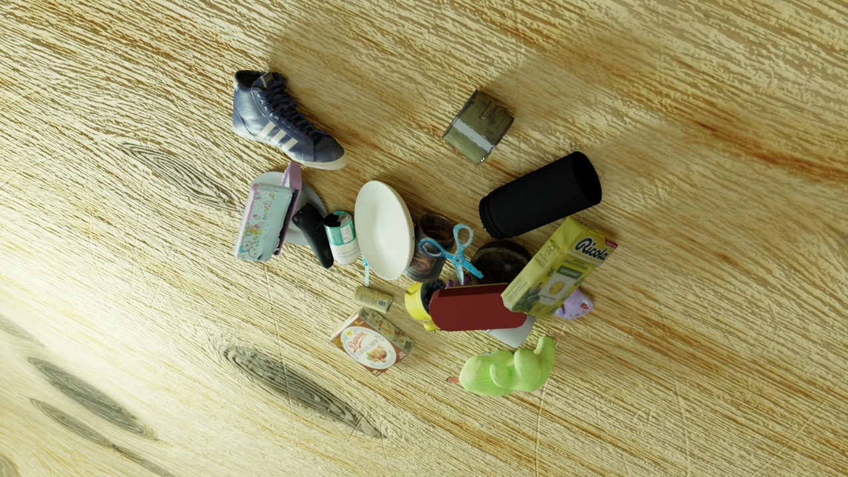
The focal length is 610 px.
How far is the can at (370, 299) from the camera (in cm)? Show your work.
Edges: (353, 292), (391, 305)
Actual size across the view ≈ 8.3 cm
Size in pixels = √((391 − 353)² + (305 − 292)²) = 40 px
Depth = focal length × actual size / size in pixels = 610 × 8.3 / 40 = 126.6 cm
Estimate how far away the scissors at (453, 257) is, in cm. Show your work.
Edges: (458, 223), (478, 278)
Actual size across the view ≈ 10.2 cm
Size in pixels = √((478 − 458)² + (278 − 223)²) = 59 px
Depth = focal length × actual size / size in pixels = 610 × 10.2 / 59 = 105.5 cm
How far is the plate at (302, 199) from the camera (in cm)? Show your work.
Edges: (268, 171), (307, 246)
Actual size across the view ≈ 16.9 cm
Size in pixels = √((307 − 268)² + (246 − 171)²) = 85 px
Depth = focal length × actual size / size in pixels = 610 × 16.9 / 85 = 121.3 cm
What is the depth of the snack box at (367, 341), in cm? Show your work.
Edges: (346, 319), (400, 361)
Actual size across the view ≈ 15.3 cm
Size in pixels = √((400 − 346)² + (361 − 319)²) = 68 px
Depth = focal length × actual size / size in pixels = 610 × 15.3 / 68 = 137.2 cm
